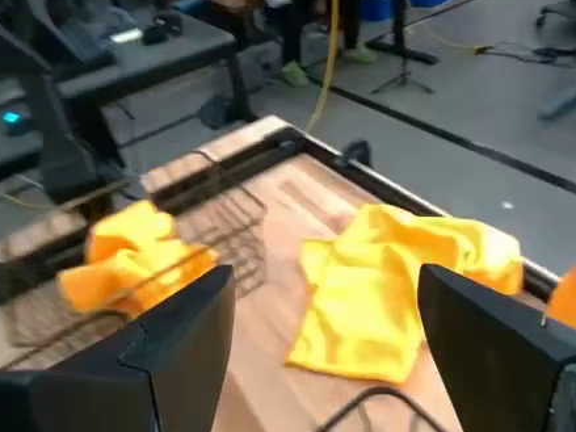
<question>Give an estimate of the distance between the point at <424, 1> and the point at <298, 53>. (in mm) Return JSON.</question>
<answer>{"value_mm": 1499}</answer>
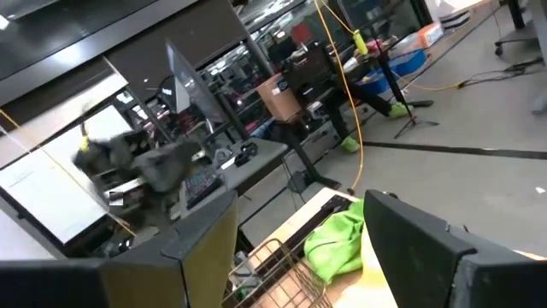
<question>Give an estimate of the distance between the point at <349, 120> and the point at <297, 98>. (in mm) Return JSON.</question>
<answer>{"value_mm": 1294}</answer>
